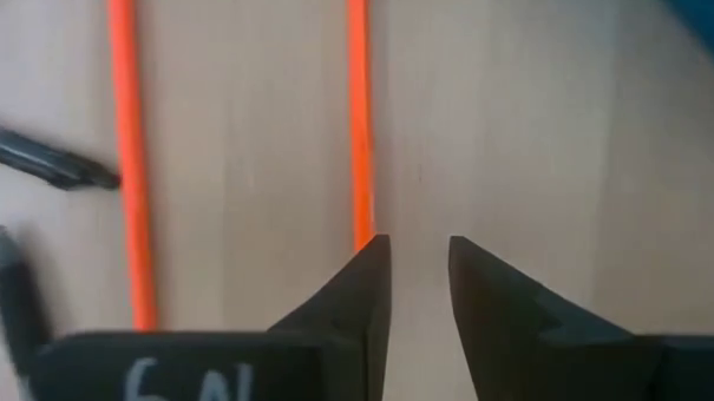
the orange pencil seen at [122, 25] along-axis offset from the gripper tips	0.05 m
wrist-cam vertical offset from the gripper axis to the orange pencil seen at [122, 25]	Up: 0.07 m
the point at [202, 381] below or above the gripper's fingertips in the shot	Below
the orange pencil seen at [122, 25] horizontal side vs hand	Left
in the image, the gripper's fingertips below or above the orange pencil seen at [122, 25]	Below
